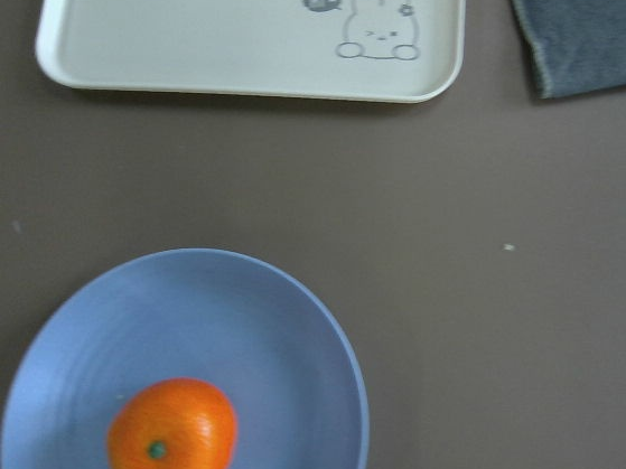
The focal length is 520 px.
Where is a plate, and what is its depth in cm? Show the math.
Position in the image: (217, 317)
Edges: (18, 371), (360, 371)
Size in the image = 360 - 18 = 342 px
Actual size ≈ 21.3 cm
Depth = focal length · actual size / size in the image = 520 · 21.3 / 342 = 32.4 cm
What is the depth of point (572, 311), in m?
0.351
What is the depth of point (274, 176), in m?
0.370
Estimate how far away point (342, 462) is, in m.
0.322
